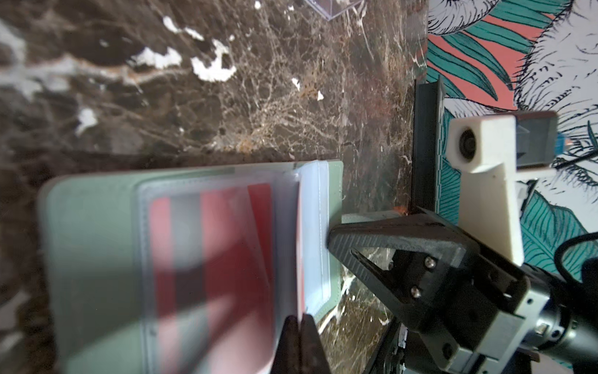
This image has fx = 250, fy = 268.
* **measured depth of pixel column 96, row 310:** 65mm.
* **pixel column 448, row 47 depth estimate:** 581mm.
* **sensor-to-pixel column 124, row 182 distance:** 70mm.
